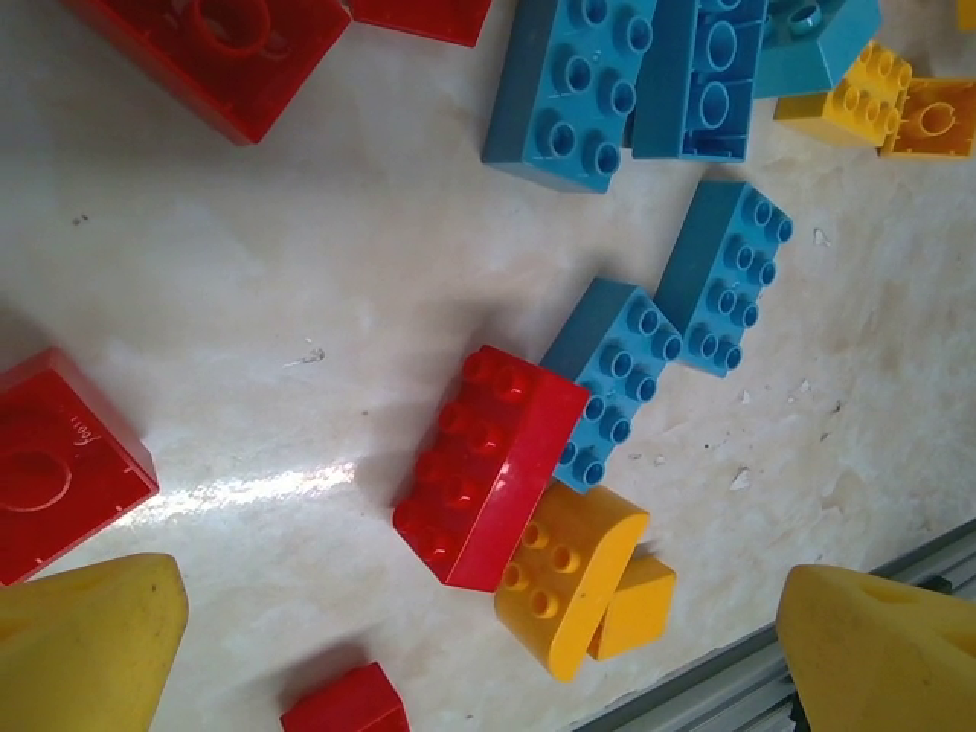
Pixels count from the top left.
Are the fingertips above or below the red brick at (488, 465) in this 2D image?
Below.
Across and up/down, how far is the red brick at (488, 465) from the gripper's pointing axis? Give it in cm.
Right 0.2 cm; down 2.2 cm.
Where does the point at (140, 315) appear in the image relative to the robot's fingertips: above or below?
Above.
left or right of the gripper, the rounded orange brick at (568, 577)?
Right.
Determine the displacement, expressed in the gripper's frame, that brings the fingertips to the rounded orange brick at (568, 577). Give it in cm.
Right 2.8 cm; down 7.2 cm; forward 7.5 cm.
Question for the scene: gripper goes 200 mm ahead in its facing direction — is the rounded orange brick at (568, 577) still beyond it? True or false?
False.
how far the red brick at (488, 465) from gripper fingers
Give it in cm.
~6.8 cm.
